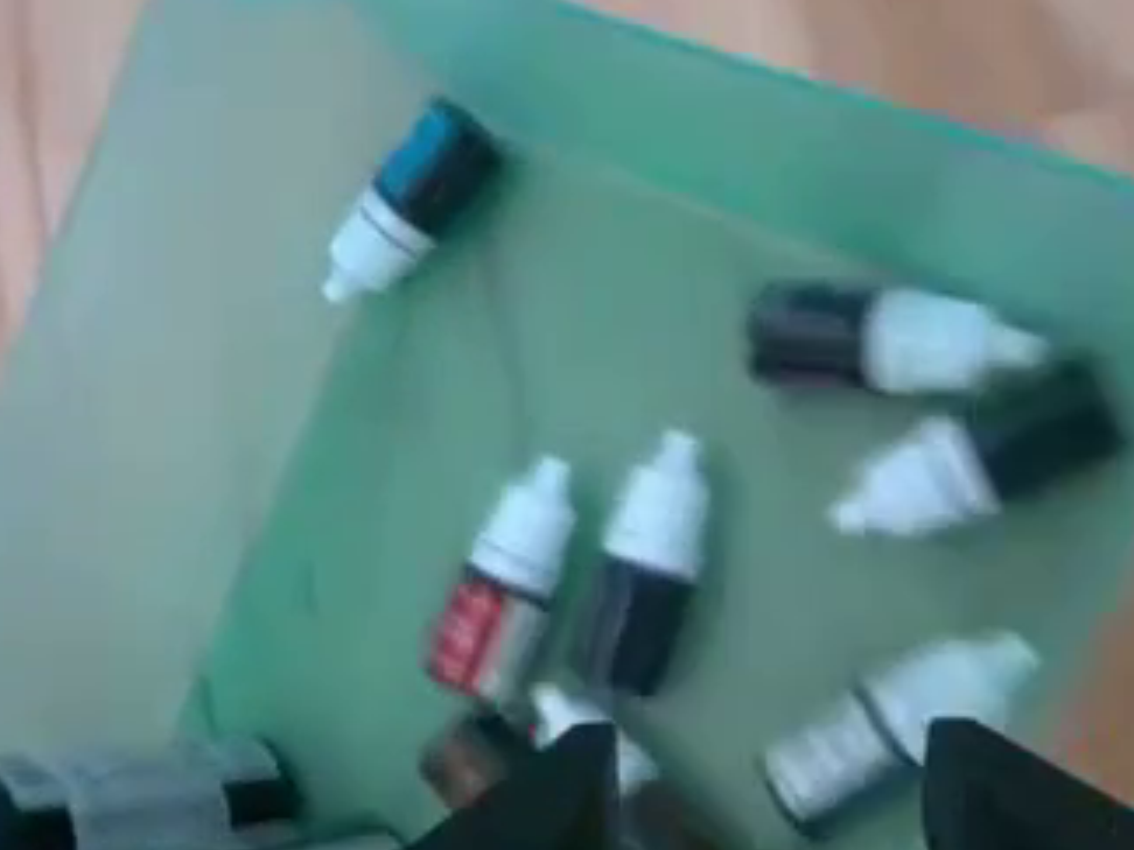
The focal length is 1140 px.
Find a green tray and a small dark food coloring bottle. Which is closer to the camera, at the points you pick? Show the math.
Green tray: pixel (253, 449), depth ≈ 25.8 cm
Small dark food coloring bottle: pixel (439, 166), depth ≈ 23.0 cm
Depths: 23.0 < 25.8
Closer to the camera: small dark food coloring bottle
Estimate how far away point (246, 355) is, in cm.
24.5
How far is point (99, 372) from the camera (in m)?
0.218
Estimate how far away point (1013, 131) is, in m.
0.202
